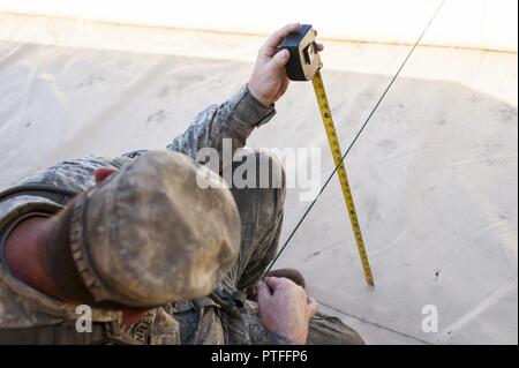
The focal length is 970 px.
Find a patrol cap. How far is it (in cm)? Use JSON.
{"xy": [155, 232], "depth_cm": 115.7}
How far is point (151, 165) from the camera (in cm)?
118.4
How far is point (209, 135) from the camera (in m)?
1.590
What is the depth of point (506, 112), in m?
1.424
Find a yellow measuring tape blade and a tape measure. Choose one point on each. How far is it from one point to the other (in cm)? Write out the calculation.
Yellow measuring tape blade: pixel (341, 173), depth: about 170.4 cm
Tape measure: pixel (309, 70), depth: about 153.4 cm
Gap across the image: about 17.4 cm
Depth gap = 170.4 - 153.4 = 17.0 cm
Straight-line distance = sqrt(gap across the image^2 + depth gap^2) = sqrt(17.4^2 + 17.0^2) = 24.3 cm
